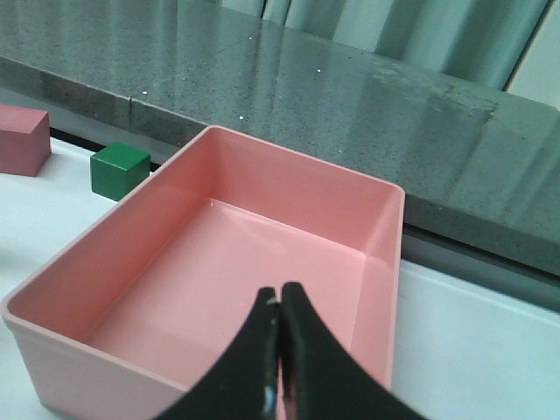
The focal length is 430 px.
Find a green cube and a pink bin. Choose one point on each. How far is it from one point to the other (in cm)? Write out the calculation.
Green cube: at (119, 166), depth ≈ 48.3 cm
Pink bin: at (121, 323), depth ≈ 36.8 cm
Difference across the image ≈ 15.0 cm
Depth difference = 48.3 − 36.8 = 11.5 cm
Straight-line distance = √(difference across the image² + depth difference²) = √(15.0² + 11.5²) = 18.9 cm
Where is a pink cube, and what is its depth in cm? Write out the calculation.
Position in the image: (24, 126)
Edge pixels: (25, 108), (25, 174)
Span in pixels = 174 − 108 = 66 px
Real span ≈ 8.0 cm
Depth = focal length × real span / span in pixels = 430 × 8.0 / 66 = 52.1 cm
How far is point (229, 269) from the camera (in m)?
0.448
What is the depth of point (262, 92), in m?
0.657
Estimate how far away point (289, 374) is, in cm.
9.1
